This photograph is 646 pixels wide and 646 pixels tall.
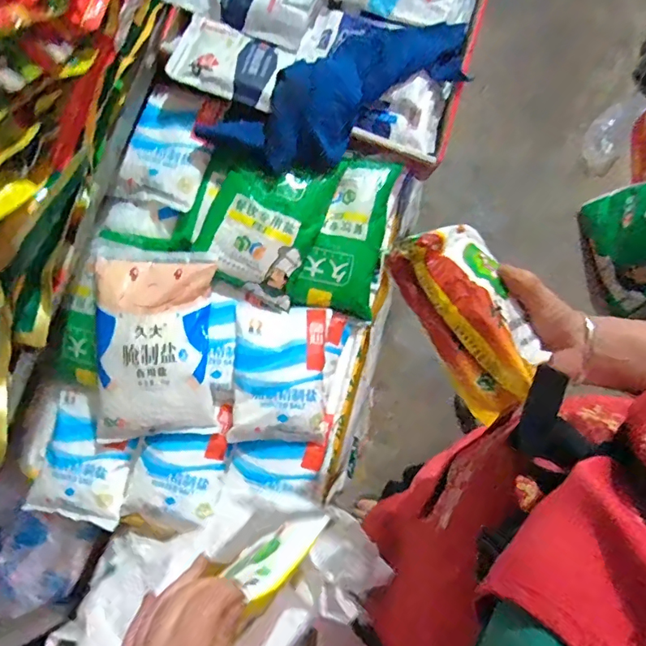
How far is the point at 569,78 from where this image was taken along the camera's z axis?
1.284m

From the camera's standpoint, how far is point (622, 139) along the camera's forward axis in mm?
1344

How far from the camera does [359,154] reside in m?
0.630

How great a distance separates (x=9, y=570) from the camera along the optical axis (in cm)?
67.8

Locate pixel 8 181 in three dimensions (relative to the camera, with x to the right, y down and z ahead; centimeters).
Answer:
(-25.1, -11.3, 39.0)

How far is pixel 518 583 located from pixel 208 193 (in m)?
0.535

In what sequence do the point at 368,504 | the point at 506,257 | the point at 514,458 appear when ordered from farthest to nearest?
the point at 506,257 → the point at 368,504 → the point at 514,458

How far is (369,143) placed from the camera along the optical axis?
0.618 meters

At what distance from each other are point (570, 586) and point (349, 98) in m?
0.561

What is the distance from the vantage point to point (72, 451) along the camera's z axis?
0.595 m

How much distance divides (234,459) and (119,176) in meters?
0.380

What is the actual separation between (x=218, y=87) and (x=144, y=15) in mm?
129

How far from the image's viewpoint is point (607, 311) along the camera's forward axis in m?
1.313

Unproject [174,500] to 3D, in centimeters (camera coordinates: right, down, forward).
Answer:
(-17.9, 21.4, 59.2)

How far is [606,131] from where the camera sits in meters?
1.369

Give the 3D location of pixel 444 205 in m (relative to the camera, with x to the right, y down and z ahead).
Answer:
(0.359, -0.347, 1.451)

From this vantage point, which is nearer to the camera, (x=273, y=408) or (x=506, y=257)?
(x=273, y=408)

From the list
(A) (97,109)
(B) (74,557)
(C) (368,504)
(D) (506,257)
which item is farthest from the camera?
(D) (506,257)

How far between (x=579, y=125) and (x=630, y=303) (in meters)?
0.530

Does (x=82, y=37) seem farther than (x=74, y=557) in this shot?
No

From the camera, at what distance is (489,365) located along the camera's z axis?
1.071 feet

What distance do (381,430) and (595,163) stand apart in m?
0.946

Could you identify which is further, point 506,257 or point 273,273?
point 506,257
